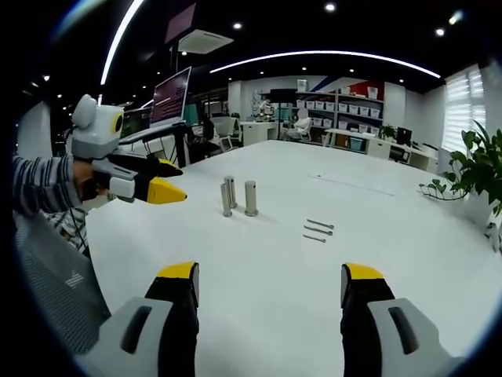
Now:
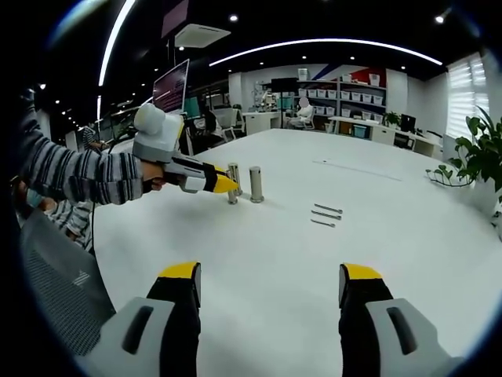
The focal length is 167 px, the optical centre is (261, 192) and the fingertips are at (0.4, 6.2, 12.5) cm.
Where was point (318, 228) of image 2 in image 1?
[310, 243]
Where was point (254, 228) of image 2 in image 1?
[248, 241]
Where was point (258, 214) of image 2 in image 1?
[252, 228]
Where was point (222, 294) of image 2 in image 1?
[218, 304]
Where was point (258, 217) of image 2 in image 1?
[252, 231]
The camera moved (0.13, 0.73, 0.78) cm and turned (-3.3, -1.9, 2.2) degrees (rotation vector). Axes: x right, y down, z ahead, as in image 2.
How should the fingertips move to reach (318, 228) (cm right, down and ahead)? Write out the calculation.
Match in image 1: (310, 243)
Lens distortion: small
Without the rotation = (310, 243) rotated by (3.3, 1.9, -2.2) degrees = (317, 231)
Shift in y = 231 − 228 = 3 px, too small to triangulate
Depth by eye ≈ 23.5 cm
Right of the camera ≈ 8.5 cm
Down from the camera ≈ 5.4 cm
From the fingertips = (right, down, depth) − fingertips = (8.5, 5.4, 23.5) − (0.4, 6.2, 12.5) = (8.1, -0.8, 11.0) cm
Would closing now pinch that exact spot? no
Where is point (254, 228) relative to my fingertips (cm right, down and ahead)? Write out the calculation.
Match in image 1: (248, 241)
Lens distortion: small
Without the rotation = (248, 241) rotated by (3.3, 1.9, -2.2) degrees = (255, 231)
Shift in y = 231 − 228 = 3 px, too small to triangulate
Depth by eye ≈ 24.4 cm
Right of the camera = (x − centre x) × depth / focal length = (254 − 261) × 24.4 / 167 = -1.0 cm
Down from the camera = (y − centre y) × depth / focal length = (228 − 192) × 24.4 / 167 = 5.3 cm
From the fingertips = (right, down, depth) − fingertips = (-1.0, 5.3, 24.4) − (0.4, 6.2, 12.5) = (-1.4, -0.9, 11.9) cm
Would closing now pinch that exact spot? no
